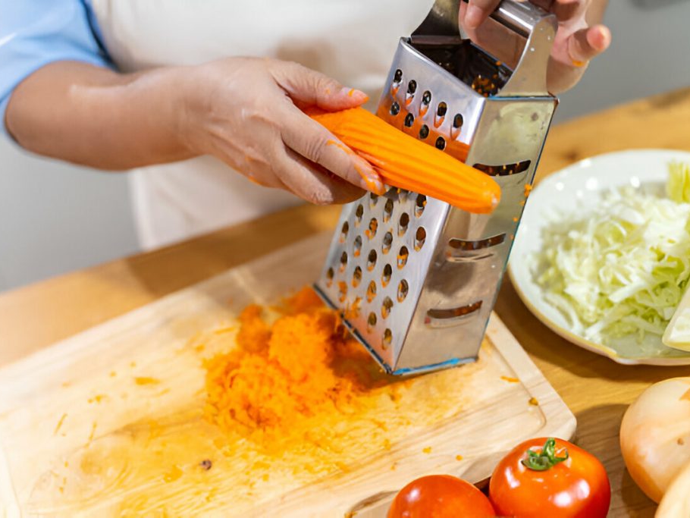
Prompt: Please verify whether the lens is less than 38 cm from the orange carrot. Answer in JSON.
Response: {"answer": false}

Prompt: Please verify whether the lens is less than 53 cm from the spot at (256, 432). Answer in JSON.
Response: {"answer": false}

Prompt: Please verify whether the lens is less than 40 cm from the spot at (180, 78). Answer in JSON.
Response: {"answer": false}

